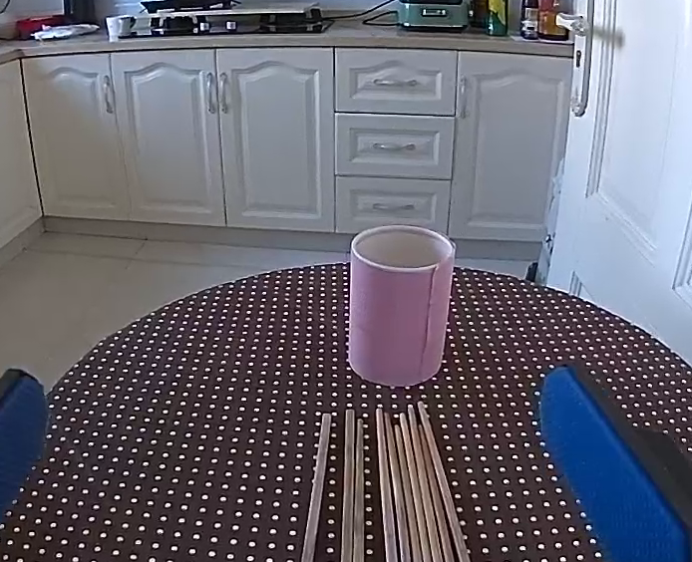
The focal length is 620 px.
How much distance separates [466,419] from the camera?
0.457m

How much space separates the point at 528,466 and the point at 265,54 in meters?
1.768

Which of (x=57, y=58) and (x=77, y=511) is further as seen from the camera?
(x=57, y=58)

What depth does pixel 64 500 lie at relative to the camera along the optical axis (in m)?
0.368

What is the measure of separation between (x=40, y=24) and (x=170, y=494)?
8.204ft

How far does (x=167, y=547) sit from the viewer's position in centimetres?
34.3

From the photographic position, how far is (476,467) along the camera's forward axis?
409 mm

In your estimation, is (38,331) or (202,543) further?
(38,331)

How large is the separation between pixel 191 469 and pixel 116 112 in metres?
1.932

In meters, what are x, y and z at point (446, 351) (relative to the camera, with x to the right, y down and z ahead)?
(0.087, 0.062, 0.534)

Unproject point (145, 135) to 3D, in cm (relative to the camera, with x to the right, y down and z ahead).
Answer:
(-71.4, -51.3, 207.8)

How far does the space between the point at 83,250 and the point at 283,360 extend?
1.896 meters

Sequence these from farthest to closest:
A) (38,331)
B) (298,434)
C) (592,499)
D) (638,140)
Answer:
(38,331), (638,140), (298,434), (592,499)

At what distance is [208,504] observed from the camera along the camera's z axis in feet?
1.237

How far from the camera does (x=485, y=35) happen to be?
190.5 cm

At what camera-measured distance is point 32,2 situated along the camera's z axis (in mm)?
2349

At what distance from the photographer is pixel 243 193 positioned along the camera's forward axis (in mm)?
2154
